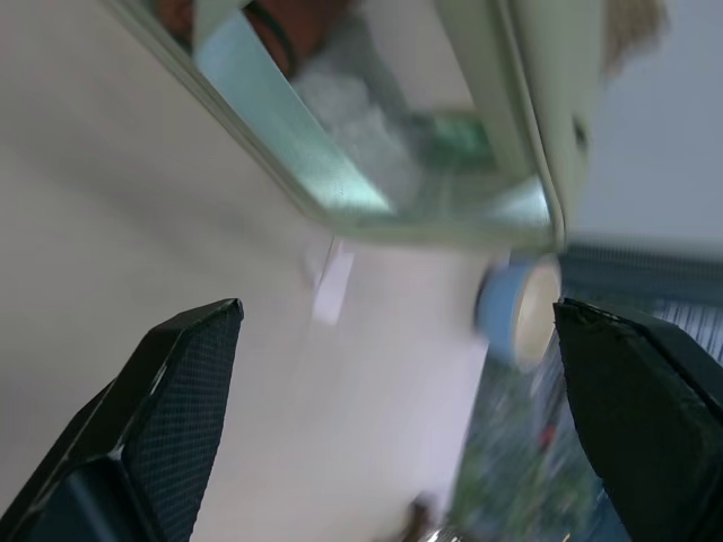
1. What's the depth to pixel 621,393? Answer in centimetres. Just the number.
7.4
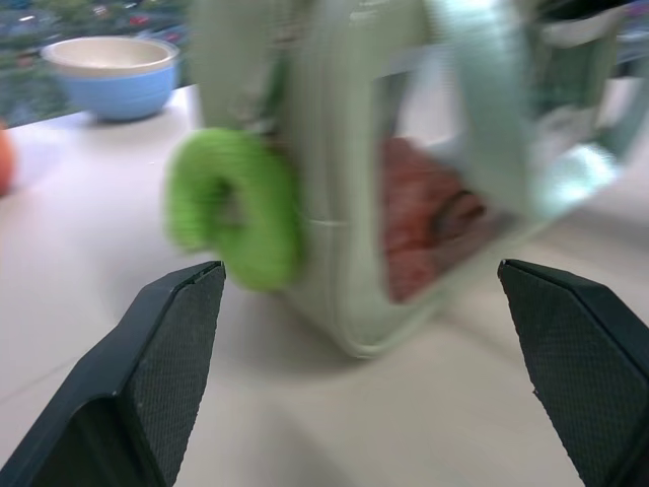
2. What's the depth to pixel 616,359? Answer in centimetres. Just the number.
6.2
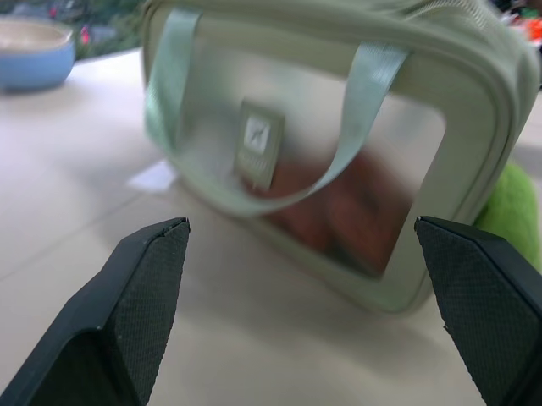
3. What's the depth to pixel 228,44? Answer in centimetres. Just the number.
19.2
